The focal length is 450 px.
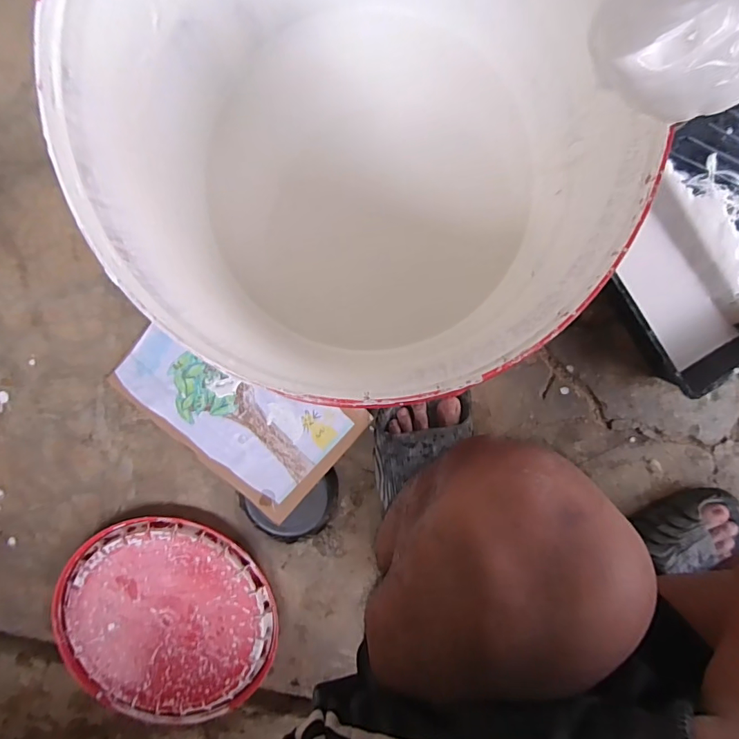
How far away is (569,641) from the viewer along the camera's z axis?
17.9cm

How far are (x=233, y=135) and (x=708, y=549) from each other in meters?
0.693

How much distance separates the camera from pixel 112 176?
0.269 m

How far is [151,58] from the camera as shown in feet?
0.959

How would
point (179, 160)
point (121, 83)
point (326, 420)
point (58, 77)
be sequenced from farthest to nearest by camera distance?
1. point (326, 420)
2. point (179, 160)
3. point (121, 83)
4. point (58, 77)

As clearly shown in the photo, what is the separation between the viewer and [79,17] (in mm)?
234

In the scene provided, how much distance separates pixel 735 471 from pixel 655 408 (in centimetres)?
14.2

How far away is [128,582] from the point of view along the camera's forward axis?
600 mm

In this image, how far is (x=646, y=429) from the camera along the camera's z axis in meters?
0.594

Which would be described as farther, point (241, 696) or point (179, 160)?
point (241, 696)

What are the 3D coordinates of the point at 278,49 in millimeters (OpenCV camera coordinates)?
(-75, -262, 377)

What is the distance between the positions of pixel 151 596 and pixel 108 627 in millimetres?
68

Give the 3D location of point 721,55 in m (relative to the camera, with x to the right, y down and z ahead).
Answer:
(0.131, -0.117, 0.169)

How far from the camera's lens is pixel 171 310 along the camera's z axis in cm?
25.5

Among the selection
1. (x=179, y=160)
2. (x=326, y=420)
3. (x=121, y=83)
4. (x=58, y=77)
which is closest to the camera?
(x=58, y=77)

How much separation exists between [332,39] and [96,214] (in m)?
0.261

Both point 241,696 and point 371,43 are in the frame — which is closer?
point 371,43

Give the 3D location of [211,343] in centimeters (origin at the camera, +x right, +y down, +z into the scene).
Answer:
(-8.9, -1.4, 25.6)

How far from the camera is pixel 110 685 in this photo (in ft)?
1.974

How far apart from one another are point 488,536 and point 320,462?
41.2 cm

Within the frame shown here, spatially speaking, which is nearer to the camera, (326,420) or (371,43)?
(371,43)

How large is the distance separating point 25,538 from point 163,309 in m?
0.566

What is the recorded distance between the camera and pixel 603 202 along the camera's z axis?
10.38 inches
